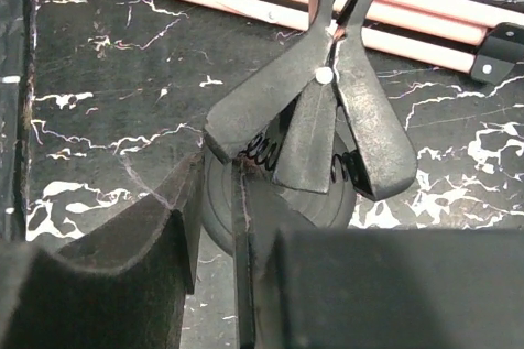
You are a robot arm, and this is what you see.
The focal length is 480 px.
- Is the black clip at (321, 74) left or right of the robot hand? Answer in a sentence.
- I'd say right.
